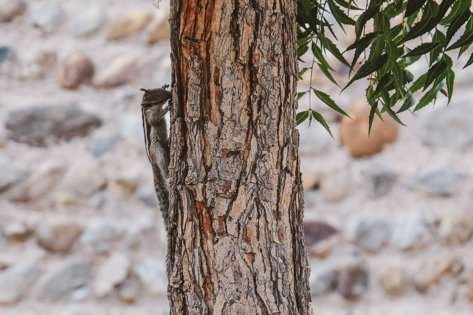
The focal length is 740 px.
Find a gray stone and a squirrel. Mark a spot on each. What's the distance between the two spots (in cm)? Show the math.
Gray stone: pixel (50, 124), depth ≈ 183.8 cm
Squirrel: pixel (157, 142), depth ≈ 135.5 cm
Gap in the image plane ≈ 32.4 cm
Depth gap = 183.8 - 135.5 = 48.3 cm
Total distance = sqrt(gap in the image plane^2 + depth gap^2) = sqrt(32.4^2 + 48.3^2) = 58.2 cm
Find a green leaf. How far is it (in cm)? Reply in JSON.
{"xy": [369, 68], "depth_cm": 104.7}
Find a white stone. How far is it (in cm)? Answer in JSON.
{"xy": [111, 274], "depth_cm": 182.7}
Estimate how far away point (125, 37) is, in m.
1.880
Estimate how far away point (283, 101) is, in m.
1.086
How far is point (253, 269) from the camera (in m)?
1.105
